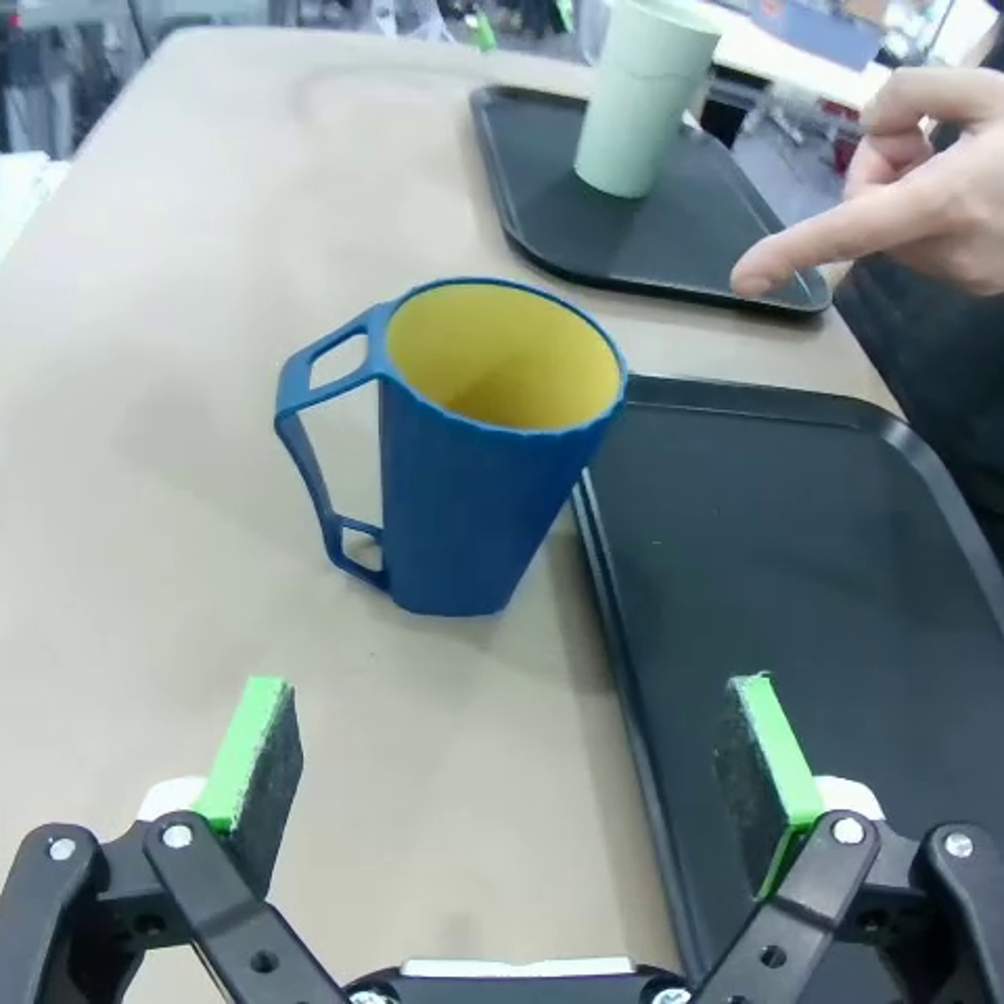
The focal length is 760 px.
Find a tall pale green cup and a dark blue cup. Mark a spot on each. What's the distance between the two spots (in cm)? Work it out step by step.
Tall pale green cup: pixel (641, 95), depth ≈ 50.7 cm
Dark blue cup: pixel (463, 444), depth ≈ 21.6 cm
Gap in the image plane ≈ 31.9 cm
Depth gap = 50.7 − 21.6 = 29.1 cm
Total distance = √(gap in the image plane² + depth gap²) = √(31.9² + 29.1²) = 43.2 cm
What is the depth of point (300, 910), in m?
0.218
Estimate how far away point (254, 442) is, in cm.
34.3
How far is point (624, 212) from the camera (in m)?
0.566
